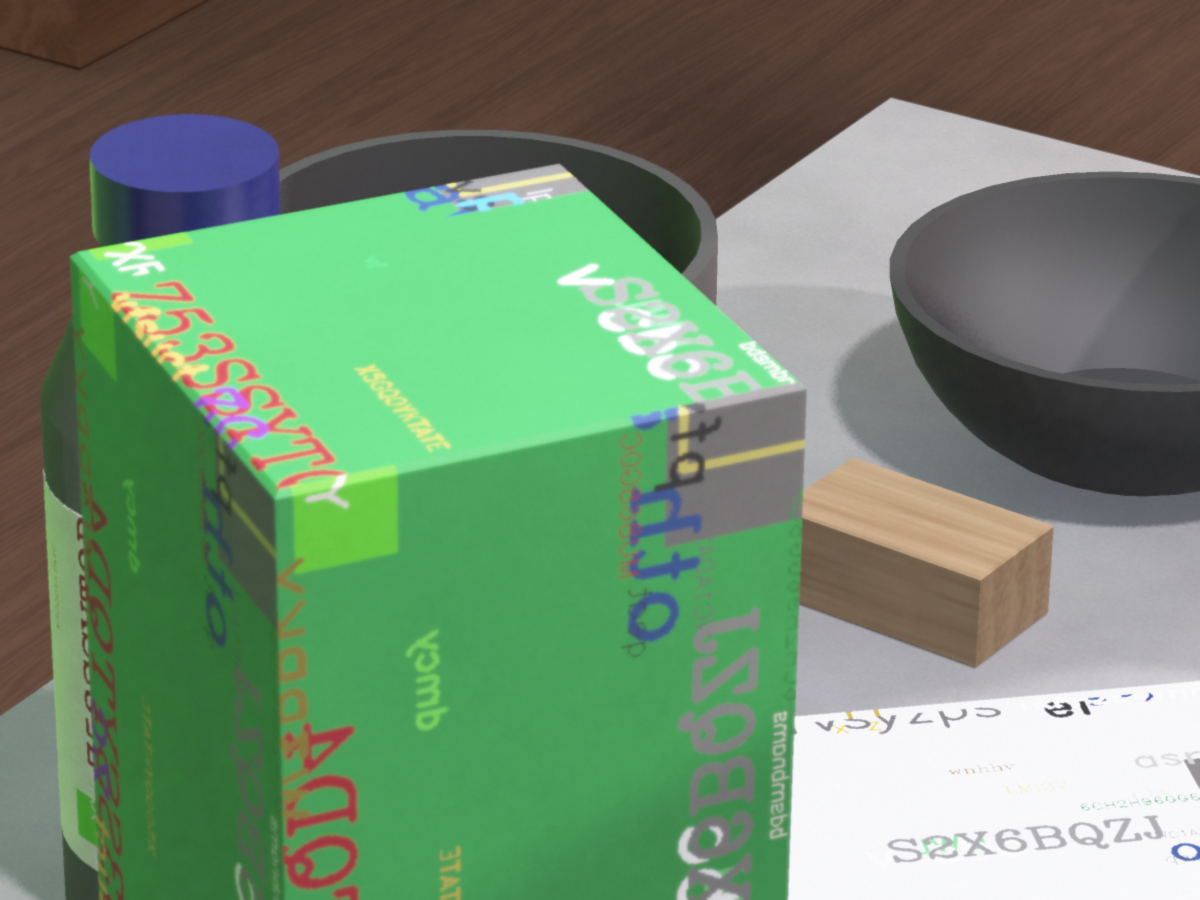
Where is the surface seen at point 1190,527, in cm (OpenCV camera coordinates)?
(11.7, 1.5, 93.4)

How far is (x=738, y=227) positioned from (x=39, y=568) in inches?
44.58

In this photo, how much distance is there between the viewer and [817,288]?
3.371ft

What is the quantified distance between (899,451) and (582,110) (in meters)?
1.66

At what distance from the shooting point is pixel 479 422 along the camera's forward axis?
21.18 inches

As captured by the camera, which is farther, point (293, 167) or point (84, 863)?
point (293, 167)

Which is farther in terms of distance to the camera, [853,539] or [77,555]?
[853,539]

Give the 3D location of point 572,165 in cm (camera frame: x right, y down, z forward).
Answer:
(-0.5, -5.5, 90.8)

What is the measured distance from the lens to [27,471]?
222.8cm

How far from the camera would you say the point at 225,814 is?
0.56m

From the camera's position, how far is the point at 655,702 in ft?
1.83

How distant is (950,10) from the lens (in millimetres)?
2740

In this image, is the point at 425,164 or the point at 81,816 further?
the point at 425,164

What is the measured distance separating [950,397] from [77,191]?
161.7 cm

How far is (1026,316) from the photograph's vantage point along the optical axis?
0.99 meters

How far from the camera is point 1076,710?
0.85 meters

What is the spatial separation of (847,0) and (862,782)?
195.6 cm
